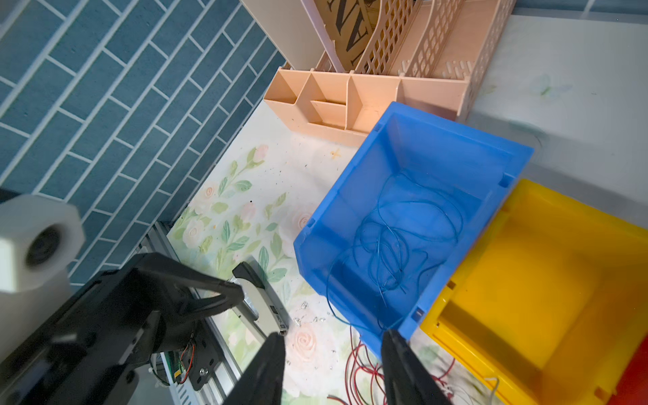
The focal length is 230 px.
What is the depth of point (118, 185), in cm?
50.2
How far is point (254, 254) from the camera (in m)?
0.431
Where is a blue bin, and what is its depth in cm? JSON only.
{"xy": [410, 204], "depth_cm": 34.1}
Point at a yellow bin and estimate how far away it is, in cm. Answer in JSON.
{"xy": [538, 314], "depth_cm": 24.9}
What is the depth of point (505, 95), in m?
0.340
